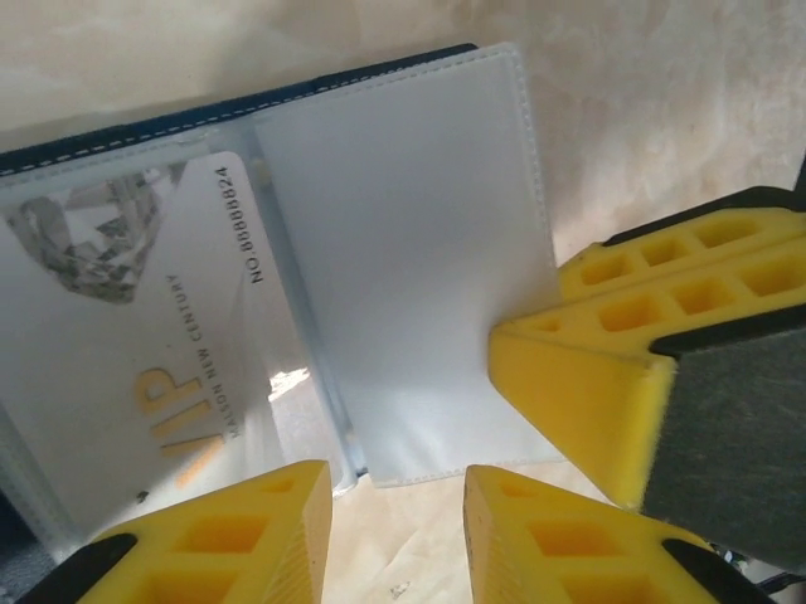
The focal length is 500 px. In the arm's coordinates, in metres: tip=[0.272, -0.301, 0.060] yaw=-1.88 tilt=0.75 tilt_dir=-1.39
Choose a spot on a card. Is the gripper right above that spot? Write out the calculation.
Card: pixel (151, 341)
Spot straight below the gripper: (308, 433)
Error right in the picture: about -0.034 m
Error up in the picture: about 0.027 m
Picture right, in the arm's axes = (cos(yaw), sin(yaw)) = (cos(-1.88), sin(-1.88)) = (-0.304, -0.953)
Picture up, in the arm's axes = (-sin(yaw), cos(yaw)) = (0.953, -0.304)
Move = error right * picture right + error up * picture up = -0.034 * (-0.304, -0.953) + 0.027 * (0.953, -0.304) = (0.036, 0.024) m
New position = tip + move = (0.272, -0.301) + (0.036, 0.024) = (0.308, -0.277) m
Distance to move = sqrt(0.036^2 + 0.024^2) = 0.043 m
Lined up (within 0.02 m)? 0.043 >= 0.02, so no
